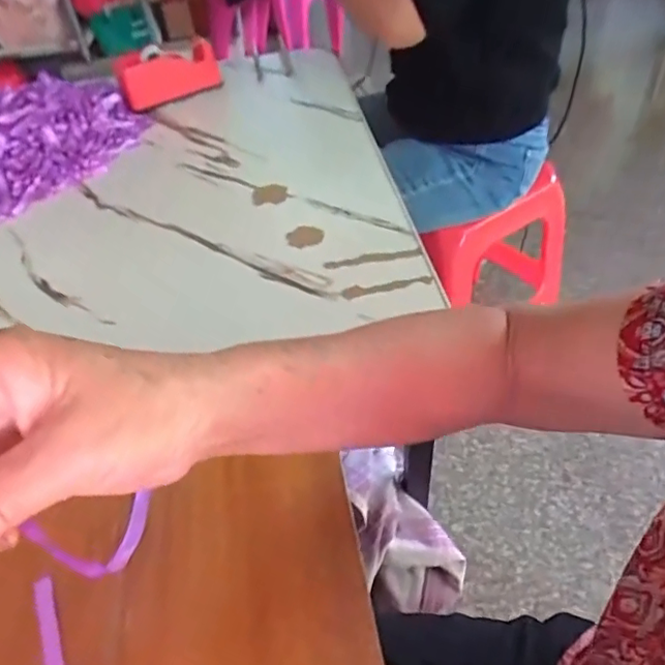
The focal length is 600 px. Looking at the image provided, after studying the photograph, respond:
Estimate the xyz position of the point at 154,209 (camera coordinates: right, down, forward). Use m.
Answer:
(-0.216, -0.149, 0.727)

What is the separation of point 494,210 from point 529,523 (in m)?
0.596

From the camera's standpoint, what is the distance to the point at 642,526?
1.107 m

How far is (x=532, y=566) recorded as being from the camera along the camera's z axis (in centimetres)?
108.0

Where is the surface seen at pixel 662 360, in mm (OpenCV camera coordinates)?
(147, 13, 271)

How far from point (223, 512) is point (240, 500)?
0.013m

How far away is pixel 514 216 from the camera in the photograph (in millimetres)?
1165

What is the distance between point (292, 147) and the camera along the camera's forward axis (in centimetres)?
91.4

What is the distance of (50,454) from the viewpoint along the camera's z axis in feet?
0.612

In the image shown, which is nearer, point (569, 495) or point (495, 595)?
point (495, 595)

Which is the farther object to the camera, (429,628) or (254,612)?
(429,628)

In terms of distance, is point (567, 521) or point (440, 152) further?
point (567, 521)

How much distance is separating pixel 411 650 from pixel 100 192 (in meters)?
0.648

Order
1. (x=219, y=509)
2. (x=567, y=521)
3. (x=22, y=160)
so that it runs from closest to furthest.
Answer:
(x=219, y=509)
(x=22, y=160)
(x=567, y=521)

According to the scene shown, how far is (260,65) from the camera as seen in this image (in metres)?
1.025

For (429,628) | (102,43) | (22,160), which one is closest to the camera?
(429,628)

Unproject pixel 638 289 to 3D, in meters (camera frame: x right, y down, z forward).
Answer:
(0.890, -0.126, 1.767)

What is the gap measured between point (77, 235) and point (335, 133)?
1.230ft

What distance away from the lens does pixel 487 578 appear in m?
1.092

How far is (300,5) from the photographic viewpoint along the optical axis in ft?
8.231

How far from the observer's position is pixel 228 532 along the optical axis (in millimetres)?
370

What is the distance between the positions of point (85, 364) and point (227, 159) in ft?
2.177
